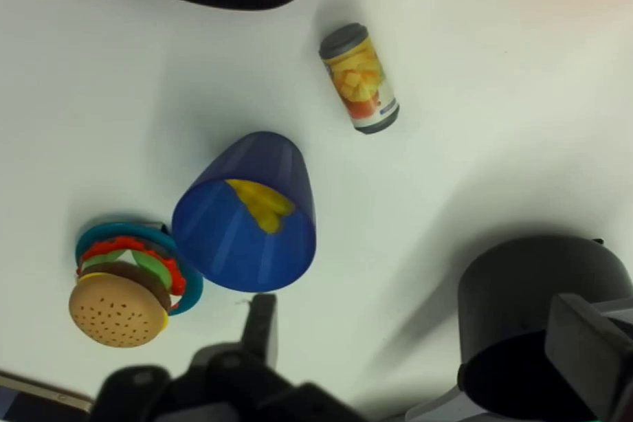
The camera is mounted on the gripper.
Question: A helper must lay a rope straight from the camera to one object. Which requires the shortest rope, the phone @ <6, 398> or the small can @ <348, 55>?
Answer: The small can

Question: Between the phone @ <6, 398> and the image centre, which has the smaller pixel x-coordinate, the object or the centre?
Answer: The object

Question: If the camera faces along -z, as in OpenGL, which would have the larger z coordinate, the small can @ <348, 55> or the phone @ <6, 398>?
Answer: The small can

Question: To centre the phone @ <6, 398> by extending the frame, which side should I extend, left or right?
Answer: Left

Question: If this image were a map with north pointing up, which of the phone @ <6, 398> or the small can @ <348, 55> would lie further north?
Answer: The small can

